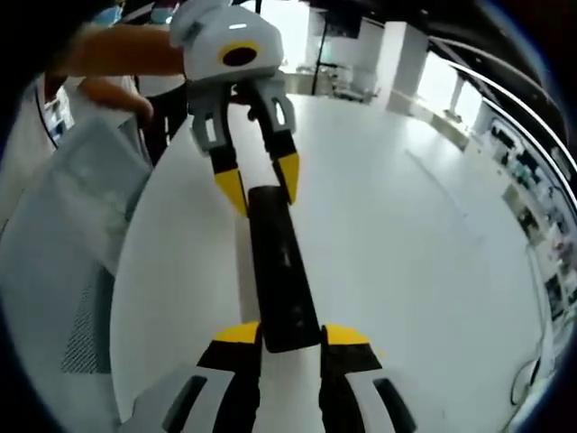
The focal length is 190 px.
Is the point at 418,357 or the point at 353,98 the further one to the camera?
the point at 353,98

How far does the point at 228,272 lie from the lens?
0.169m

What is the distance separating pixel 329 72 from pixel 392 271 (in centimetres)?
221.3

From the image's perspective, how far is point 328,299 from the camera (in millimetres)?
162

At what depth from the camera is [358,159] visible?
0.318 metres

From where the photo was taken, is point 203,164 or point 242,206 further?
point 203,164

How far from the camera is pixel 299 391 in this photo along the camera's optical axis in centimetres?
11.0

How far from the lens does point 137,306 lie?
13.2 cm

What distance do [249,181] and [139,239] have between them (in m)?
0.164

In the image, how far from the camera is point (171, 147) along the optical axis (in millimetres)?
306

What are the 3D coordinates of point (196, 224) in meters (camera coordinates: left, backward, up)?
(0.106, -0.198, 0.008)

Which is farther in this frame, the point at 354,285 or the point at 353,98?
the point at 353,98

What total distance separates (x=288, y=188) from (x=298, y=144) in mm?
201

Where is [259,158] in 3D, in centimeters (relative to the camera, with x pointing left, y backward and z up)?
(4.9, -28.6, 11.6)

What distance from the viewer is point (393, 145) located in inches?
15.54

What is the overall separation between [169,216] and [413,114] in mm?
3702

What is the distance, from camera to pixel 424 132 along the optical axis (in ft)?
1.930

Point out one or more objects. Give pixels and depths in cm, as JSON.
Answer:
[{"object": "remote control", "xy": [279, 280], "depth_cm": 11.9}]
